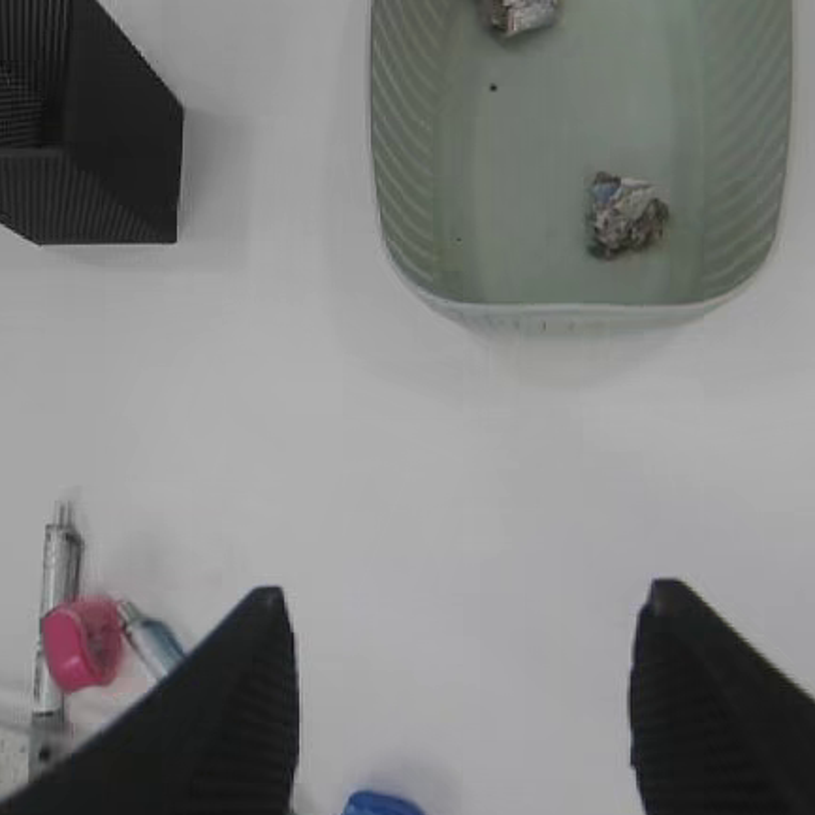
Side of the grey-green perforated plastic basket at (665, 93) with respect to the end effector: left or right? right
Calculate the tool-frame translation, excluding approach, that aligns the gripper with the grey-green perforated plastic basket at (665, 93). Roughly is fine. right: 0.10 m, then up: 0.03 m
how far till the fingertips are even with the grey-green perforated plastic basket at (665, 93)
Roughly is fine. 0.35 m
